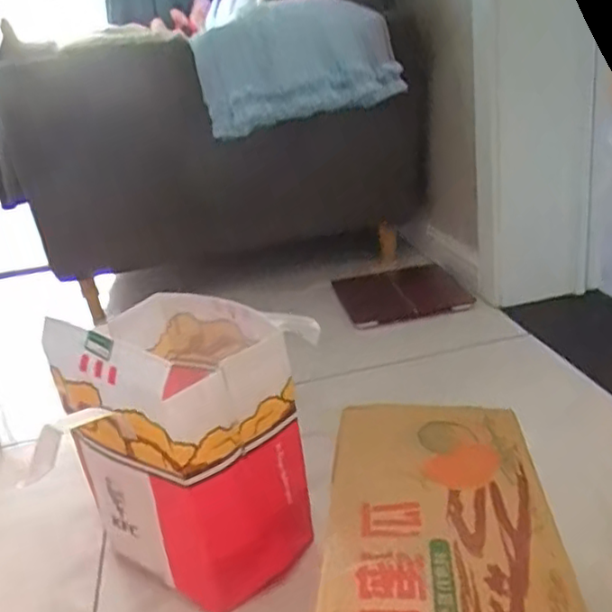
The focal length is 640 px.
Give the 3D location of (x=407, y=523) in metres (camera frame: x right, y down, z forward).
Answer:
(0.084, 0.180, 0.529)

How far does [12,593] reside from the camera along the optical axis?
1.412m

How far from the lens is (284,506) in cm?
73.4

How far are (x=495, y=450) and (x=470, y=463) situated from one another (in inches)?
1.47

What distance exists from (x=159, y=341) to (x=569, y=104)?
2.942 feet

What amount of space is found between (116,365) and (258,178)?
0.837 meters

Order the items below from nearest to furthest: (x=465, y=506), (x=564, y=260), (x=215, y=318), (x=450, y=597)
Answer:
1. (x=450, y=597)
2. (x=465, y=506)
3. (x=215, y=318)
4. (x=564, y=260)

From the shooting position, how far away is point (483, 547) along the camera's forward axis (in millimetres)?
499

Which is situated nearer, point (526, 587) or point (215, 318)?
point (526, 587)

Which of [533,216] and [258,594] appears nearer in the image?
[258,594]

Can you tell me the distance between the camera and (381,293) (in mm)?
1639

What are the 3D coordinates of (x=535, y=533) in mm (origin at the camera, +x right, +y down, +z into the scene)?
(184, 182, 511)

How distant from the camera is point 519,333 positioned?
1.218 metres

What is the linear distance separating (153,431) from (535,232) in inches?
38.65

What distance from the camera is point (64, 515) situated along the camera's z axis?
1.332 meters

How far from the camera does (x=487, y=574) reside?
1.552ft

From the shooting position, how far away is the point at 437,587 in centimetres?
46.4

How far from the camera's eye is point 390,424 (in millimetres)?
664

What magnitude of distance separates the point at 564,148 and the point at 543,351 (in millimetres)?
421

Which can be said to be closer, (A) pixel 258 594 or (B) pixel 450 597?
(B) pixel 450 597

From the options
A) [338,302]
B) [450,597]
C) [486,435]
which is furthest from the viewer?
[338,302]

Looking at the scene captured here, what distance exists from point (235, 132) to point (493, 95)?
1.663 feet

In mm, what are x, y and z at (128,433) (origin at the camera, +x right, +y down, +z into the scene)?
(-184, 132, 666)
